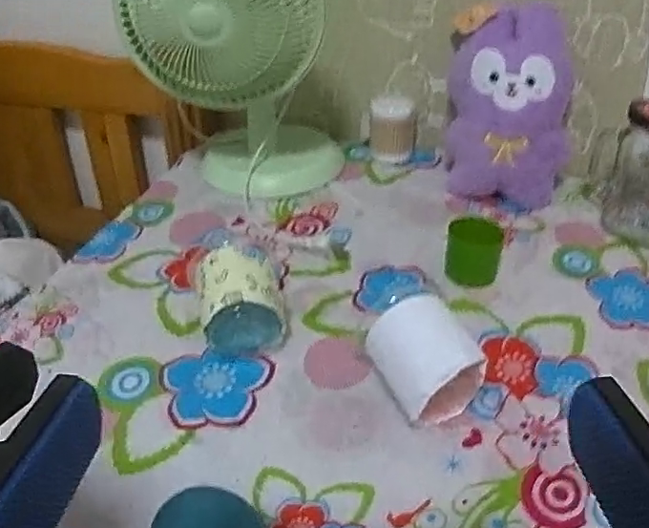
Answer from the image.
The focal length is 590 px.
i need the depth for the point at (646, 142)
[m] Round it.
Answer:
0.51 metres
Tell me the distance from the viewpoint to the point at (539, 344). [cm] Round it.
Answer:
46 centimetres
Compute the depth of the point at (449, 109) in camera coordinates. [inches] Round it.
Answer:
28 inches
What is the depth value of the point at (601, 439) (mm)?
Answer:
101 millimetres
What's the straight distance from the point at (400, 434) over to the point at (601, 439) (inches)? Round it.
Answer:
12 inches
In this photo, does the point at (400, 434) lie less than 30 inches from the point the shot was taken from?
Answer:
yes
